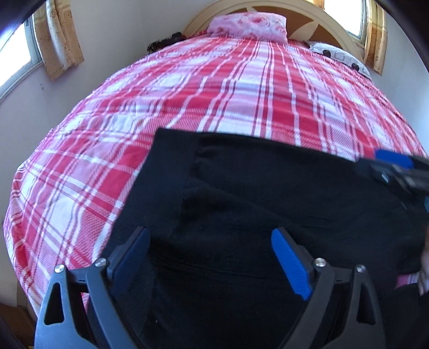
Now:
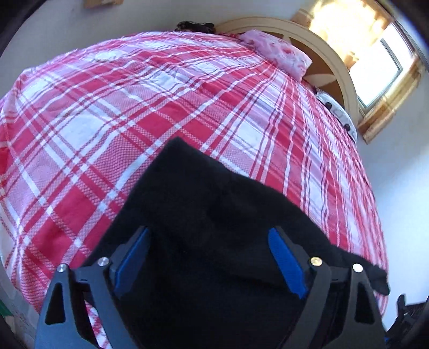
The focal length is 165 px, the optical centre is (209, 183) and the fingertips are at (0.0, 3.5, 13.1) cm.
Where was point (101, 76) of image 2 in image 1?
[68, 150]
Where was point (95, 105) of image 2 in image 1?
[66, 186]
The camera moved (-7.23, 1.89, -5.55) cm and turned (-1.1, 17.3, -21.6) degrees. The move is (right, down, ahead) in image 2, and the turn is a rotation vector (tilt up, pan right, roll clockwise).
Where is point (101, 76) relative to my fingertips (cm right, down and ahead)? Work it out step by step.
Same point in image 1: (68, 150)
Lens distortion: too large to triangulate
Depth ≈ 17.4 cm
Right of the camera ≈ -17.0 cm
Down from the camera ≈ -16.8 cm
From the fingertips = (right, down, depth) − fingertips = (-17.0, -16.8, 17.4) − (0.0, 3.5, 13.1) = (-17.0, -20.3, 4.3) cm
Would closing now pinch that exact spot? no
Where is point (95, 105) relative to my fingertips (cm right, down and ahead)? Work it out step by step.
Same point in image 1: (66, 186)
Lens distortion: too large to triangulate
Depth ≈ 14.9 cm
Right of the camera ≈ -14.1 cm
Down from the camera ≈ -9.6 cm
From the fingertips = (right, down, depth) − fingertips = (-14.1, -9.6, 14.9) − (0.0, 3.5, 13.1) = (-14.1, -13.1, 1.8) cm
Would closing now pinch that exact spot? no
